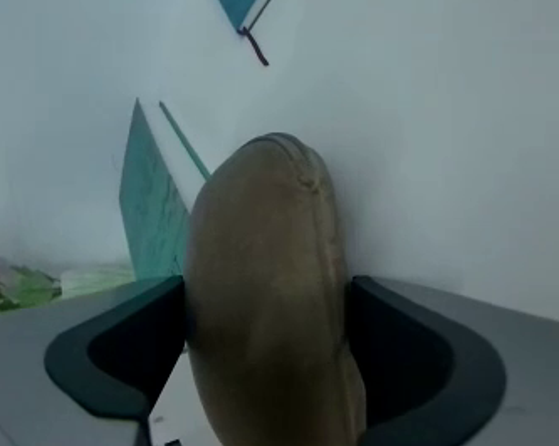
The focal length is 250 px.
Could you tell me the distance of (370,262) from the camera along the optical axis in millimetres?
109

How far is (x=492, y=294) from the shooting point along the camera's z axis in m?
0.075

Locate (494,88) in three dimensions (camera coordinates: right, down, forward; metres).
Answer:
(0.073, -0.040, 0.061)

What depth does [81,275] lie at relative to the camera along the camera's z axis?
0.308 m

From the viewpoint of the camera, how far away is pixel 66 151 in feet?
0.859

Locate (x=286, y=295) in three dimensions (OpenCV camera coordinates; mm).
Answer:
(2, 27, 96)

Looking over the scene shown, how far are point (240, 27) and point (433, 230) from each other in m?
0.173

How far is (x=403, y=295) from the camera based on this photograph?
3.46 inches

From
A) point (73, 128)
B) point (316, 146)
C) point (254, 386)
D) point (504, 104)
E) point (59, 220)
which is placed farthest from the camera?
point (59, 220)

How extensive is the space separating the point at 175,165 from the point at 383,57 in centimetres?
16.1

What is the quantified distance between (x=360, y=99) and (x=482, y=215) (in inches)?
2.64

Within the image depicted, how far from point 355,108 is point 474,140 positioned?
0.051 m

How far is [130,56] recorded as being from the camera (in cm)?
23.5

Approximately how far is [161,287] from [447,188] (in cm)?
11.6

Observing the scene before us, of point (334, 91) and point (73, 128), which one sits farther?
point (73, 128)

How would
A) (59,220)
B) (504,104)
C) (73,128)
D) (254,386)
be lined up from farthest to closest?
1. (59,220)
2. (73,128)
3. (254,386)
4. (504,104)

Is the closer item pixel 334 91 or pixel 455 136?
pixel 455 136

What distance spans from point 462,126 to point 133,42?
1.106ft

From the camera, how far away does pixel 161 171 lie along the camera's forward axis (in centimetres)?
19.4

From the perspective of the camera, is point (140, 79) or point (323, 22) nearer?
point (323, 22)

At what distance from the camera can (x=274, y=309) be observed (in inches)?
3.81

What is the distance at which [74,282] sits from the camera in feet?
0.985

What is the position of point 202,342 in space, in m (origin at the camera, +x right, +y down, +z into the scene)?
(-0.032, 0.052, 0.107)
